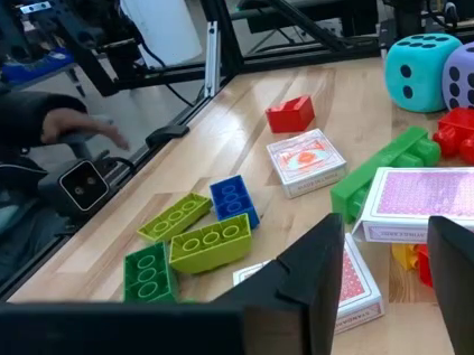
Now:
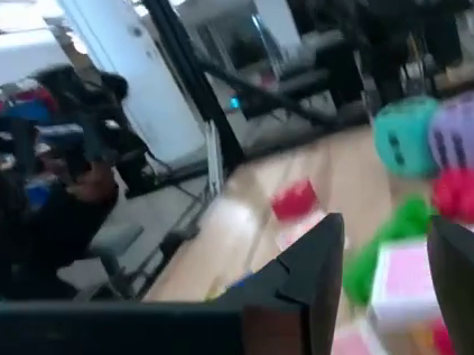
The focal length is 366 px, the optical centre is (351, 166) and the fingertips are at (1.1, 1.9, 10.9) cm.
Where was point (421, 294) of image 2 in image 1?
[412, 216]
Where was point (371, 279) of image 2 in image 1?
[363, 198]
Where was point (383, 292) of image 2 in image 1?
[374, 211]
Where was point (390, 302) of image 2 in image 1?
[379, 222]
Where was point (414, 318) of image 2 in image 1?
[400, 241]
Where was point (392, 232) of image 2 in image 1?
[389, 161]
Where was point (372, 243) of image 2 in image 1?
[367, 167]
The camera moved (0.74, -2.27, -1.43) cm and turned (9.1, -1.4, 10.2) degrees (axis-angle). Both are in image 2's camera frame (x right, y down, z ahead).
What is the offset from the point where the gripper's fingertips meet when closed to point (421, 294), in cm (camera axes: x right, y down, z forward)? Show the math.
Match in image 1: (412, 216)
Lens distortion: small
With the camera's turn undone = (412, 216) rotated by (-9.1, 1.4, -10.2) degrees = (437, 264)
Parallax in y = 264 − 294 = -30 px
Pixels from centre = 264 − 166 = 98 px
Depth = (focal length × move down − pixels from centre × move ahead) / parallax = (366 × (-2.27) − 98 × (-1.43)) / (-30) = (-830.82 − (-140.14)) / (-30) = -690.68 / (-30) = 23.0 cm
Right of the camera = (x − centre x) × depth / focal length = (421 − 351) × 23.0 / 366 = 4.4 cm
Down from the camera = (y − centre y) × depth / focal length = (294 − 166) × 23.0 / 366 = 8.0 cm
From the fingertips = (right, down, depth) − fingertips = (4.4, 8.0, 23.0) − (1.1, 1.9, 10.9) = (3.3, 6.1, 12.1) cm
Between the fingers? no
